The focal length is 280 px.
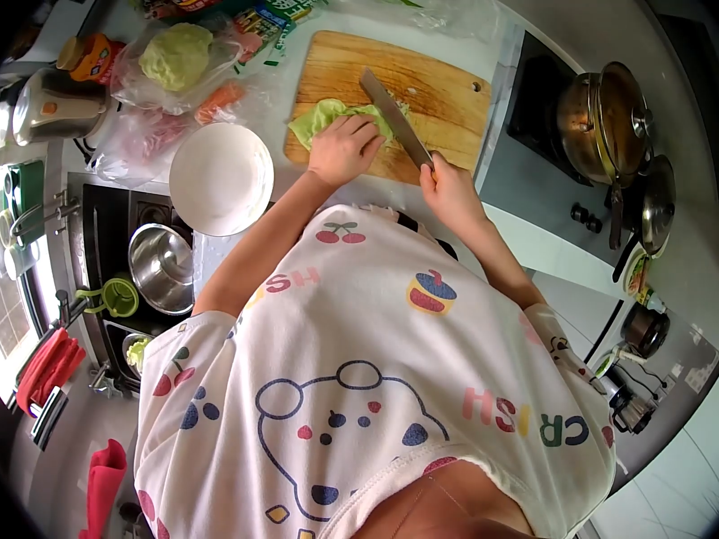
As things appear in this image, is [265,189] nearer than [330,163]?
No

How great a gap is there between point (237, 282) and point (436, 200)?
0.917 ft

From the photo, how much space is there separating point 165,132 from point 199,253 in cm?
25.0

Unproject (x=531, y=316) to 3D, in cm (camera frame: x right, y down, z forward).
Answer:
(21.3, 5.9, 29.3)

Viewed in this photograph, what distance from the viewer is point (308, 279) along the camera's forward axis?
0.230 m

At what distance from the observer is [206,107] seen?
33.9cm

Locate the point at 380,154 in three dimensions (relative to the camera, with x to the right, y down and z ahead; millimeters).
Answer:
(35, -199, 448)

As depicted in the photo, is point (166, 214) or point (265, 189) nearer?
point (265, 189)

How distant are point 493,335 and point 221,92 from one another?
49.9cm

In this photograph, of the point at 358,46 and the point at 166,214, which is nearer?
the point at 358,46

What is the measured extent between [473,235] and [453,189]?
6.7 centimetres

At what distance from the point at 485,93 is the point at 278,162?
16.35 inches

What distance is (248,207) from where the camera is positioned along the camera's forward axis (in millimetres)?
453

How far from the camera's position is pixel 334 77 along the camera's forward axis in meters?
0.380

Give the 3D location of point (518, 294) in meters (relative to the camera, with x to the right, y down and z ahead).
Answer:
(0.215, 0.034, 0.331)

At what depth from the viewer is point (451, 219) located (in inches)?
13.83

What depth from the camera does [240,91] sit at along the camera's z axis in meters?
0.343

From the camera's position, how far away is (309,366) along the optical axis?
0.177 meters

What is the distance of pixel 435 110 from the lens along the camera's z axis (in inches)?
16.91

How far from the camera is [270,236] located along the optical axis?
353mm

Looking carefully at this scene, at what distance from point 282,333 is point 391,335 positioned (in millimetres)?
85
